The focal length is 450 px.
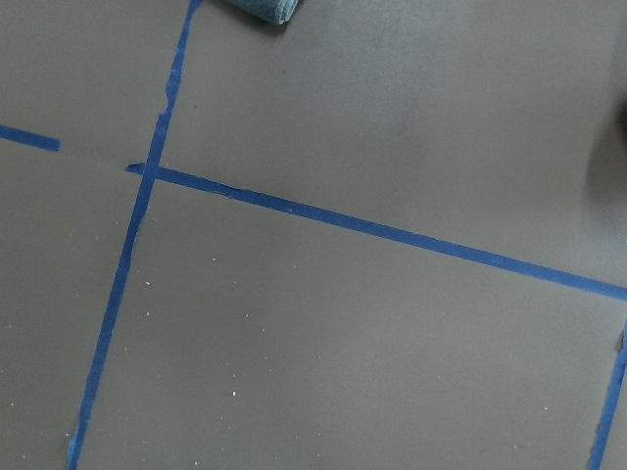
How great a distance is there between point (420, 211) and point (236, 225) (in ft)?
0.48

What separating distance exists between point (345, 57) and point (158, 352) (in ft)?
0.90

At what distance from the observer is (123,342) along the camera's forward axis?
352mm

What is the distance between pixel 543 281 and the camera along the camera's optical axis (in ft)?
1.18

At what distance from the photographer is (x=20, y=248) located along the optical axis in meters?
0.35

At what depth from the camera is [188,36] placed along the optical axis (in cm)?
35.1

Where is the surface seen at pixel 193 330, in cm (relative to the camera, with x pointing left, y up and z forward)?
(9.4, -7.6, 35.3)

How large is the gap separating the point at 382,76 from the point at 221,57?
12.6 cm

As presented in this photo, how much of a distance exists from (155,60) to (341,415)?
313 mm

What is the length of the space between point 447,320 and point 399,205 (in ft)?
0.33

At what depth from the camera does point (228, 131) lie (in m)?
0.35

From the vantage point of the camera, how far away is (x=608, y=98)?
360mm

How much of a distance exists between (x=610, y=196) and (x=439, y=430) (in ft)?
0.76

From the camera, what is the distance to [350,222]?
1.166 feet

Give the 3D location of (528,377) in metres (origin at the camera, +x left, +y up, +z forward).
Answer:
(-0.170, -0.115, 0.360)

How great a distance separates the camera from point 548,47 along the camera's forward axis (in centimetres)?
35.9

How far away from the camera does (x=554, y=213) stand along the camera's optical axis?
0.36 meters

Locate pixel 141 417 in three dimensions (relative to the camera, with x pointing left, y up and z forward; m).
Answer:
(0.135, -0.144, 0.352)
